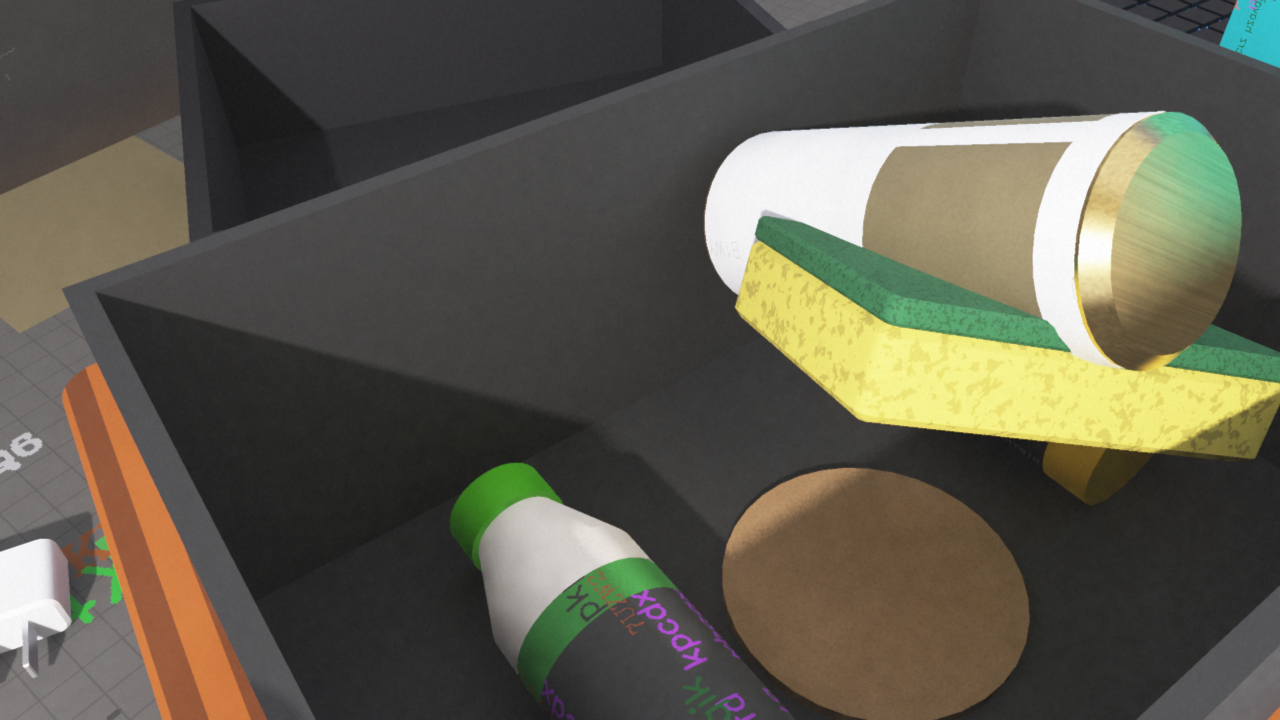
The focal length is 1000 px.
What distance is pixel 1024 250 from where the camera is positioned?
202mm

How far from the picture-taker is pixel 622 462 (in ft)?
1.086

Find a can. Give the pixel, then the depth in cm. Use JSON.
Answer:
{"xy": [1014, 217], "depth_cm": 20.4}

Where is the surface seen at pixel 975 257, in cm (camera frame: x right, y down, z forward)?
(7.2, -2.2, 21.3)

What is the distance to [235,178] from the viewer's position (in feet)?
1.433

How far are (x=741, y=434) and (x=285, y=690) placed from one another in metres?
0.215

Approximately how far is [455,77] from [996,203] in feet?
1.173

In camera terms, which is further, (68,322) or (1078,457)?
(68,322)

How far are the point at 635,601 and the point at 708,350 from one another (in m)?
0.139

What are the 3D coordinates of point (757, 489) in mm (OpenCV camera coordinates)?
(38, 42, 321)

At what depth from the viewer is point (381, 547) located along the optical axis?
307mm

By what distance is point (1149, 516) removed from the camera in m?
0.311

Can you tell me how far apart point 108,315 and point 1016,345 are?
0.637 ft

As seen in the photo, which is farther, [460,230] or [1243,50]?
[1243,50]

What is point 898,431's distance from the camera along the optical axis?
339 millimetres

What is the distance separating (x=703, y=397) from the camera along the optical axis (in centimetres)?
35.3

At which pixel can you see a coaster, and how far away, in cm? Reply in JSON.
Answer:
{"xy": [874, 597], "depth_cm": 28.6}

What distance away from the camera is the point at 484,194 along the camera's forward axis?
0.262m

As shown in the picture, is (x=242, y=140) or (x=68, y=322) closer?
(x=68, y=322)
